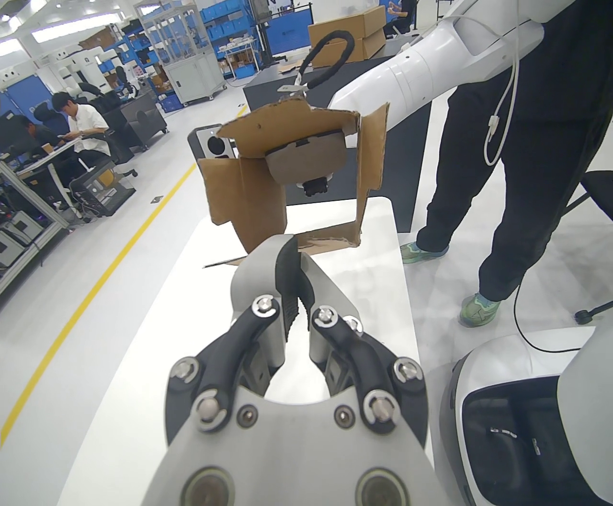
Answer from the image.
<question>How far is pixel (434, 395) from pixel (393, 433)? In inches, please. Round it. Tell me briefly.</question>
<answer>~42 inches</answer>
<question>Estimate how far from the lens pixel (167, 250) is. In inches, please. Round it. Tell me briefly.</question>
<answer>Maybe 70 inches.</answer>
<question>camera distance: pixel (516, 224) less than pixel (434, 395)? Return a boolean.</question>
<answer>true</answer>
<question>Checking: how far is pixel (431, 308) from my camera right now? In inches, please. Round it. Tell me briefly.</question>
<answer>Somewhere near 42 inches.</answer>
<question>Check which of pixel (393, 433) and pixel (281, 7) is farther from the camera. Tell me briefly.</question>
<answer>Pixel (281, 7) is the farther one.</answer>
